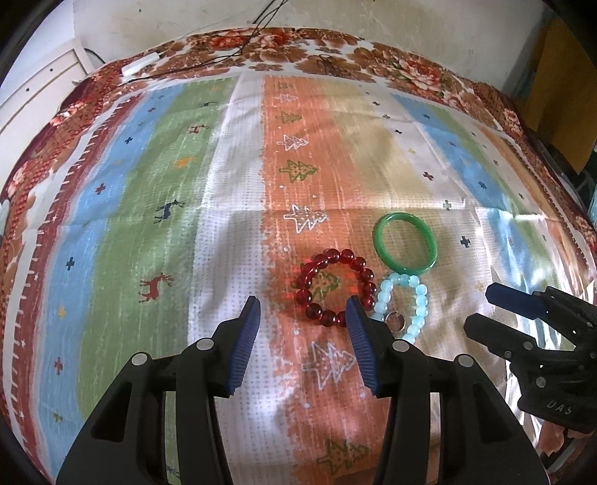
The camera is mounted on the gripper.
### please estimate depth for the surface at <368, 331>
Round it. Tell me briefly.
Somewhere near 3 inches.

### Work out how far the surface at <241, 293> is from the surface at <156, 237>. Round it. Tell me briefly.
About 4 inches.

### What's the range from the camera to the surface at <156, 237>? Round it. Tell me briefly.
Approximately 7 inches.

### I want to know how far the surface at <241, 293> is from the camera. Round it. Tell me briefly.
Close to 7 inches.

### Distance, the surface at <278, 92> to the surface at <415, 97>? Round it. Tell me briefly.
Around 16 inches, point to point.

